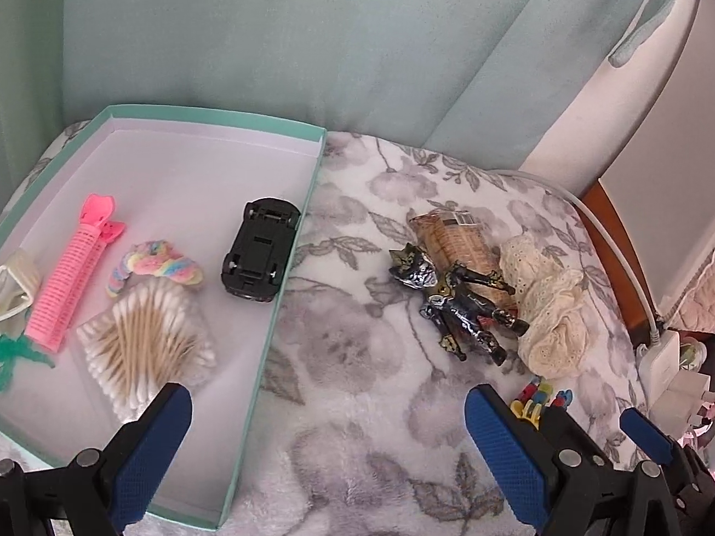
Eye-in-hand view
- Which of the teal box or the rainbow scrunchie is the shorter distance from the camera?
= rainbow scrunchie
- Estimate the real-world distance between the pink hair roller located at (65, 277) and the upturned black toy car located at (259, 255). Answer in mm. Just the number.
= 124
- Is the upturned black toy car more than 20 mm in width?
= yes
